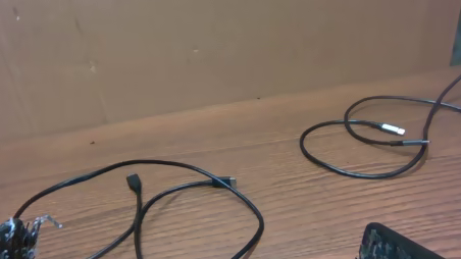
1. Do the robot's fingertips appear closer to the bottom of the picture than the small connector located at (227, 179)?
yes
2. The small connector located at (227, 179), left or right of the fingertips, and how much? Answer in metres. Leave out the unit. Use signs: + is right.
+0.031
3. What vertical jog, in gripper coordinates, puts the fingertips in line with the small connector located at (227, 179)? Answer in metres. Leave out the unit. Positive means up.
-0.169
